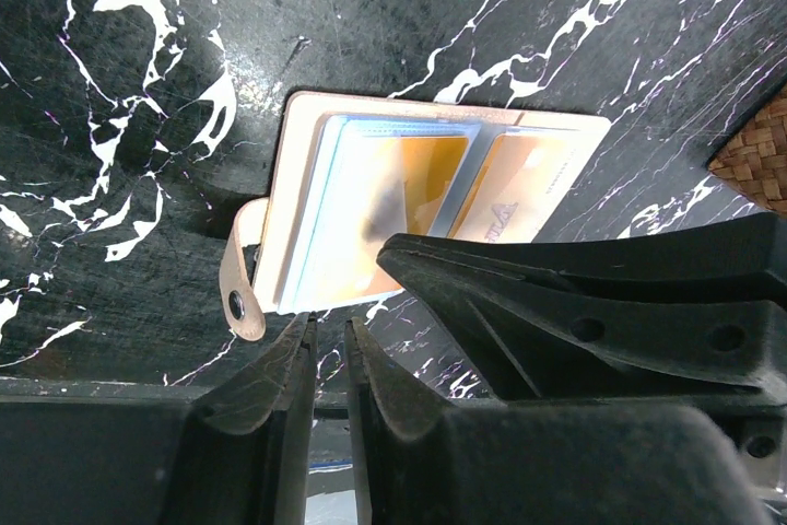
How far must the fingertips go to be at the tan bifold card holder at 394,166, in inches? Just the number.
2.7
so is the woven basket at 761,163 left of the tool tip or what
no
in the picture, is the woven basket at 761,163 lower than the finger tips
no
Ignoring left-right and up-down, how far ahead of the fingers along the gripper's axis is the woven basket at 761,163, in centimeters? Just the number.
14.1
